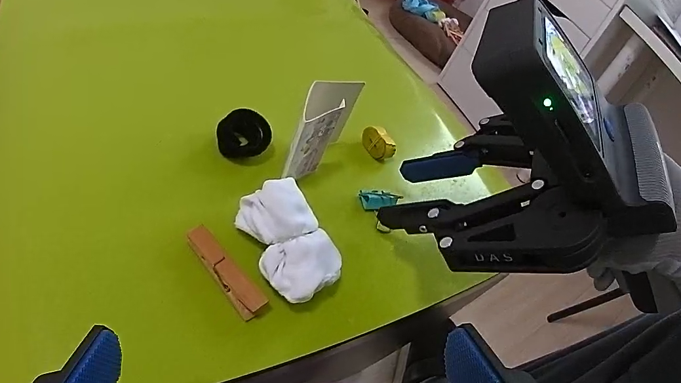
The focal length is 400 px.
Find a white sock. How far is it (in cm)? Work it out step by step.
Position in the image: (298, 267)
Opposite edges: (271, 285), (332, 243)
Apparent size = sqrt((332 - 271)^2 + (285 - 243)^2) = 74 px
Actual size ≈ 4.1 cm
Distance = focal length * actual size / apparent size = 400 * 4.1 / 74 = 22.2 cm
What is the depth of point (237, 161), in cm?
28.3
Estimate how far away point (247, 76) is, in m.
0.34
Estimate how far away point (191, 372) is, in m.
0.20
